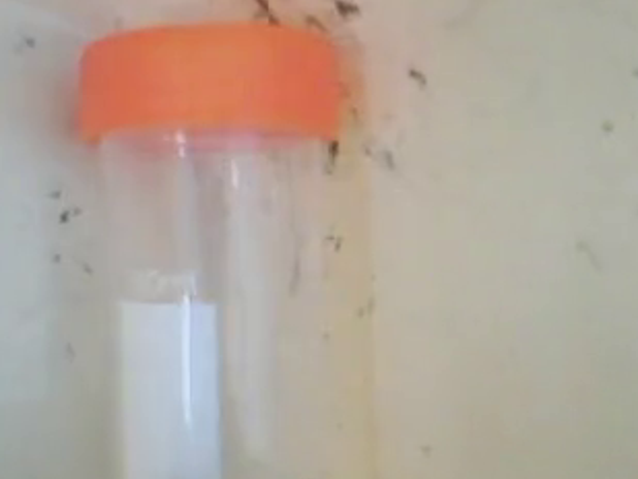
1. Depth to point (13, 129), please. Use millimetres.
117 mm from the camera.
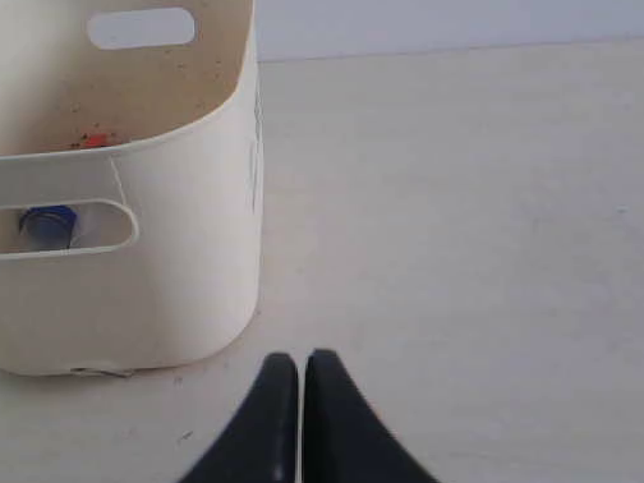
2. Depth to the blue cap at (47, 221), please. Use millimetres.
417 mm from the camera.
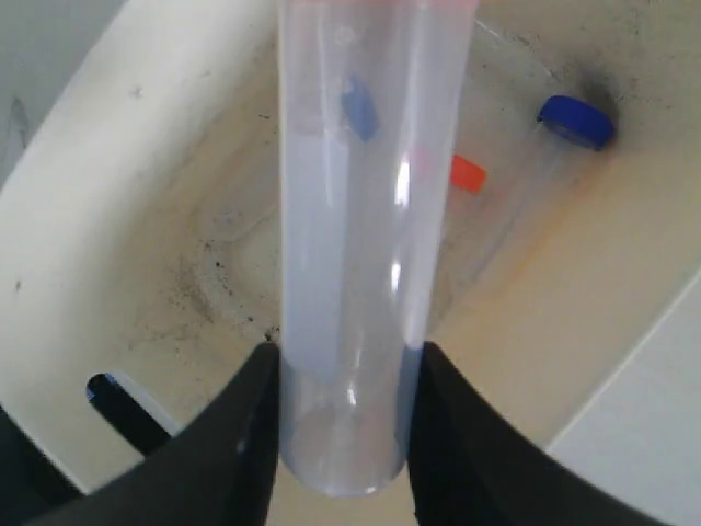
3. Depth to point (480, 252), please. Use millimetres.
287 mm from the camera.
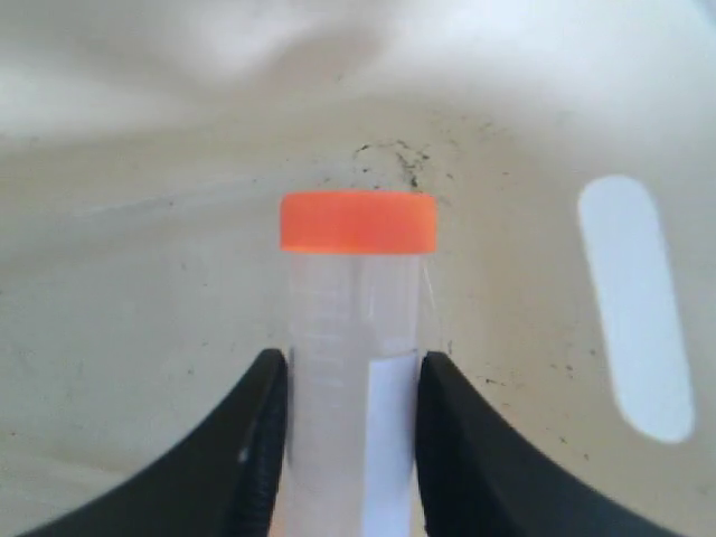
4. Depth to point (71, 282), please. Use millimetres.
206 mm from the camera.
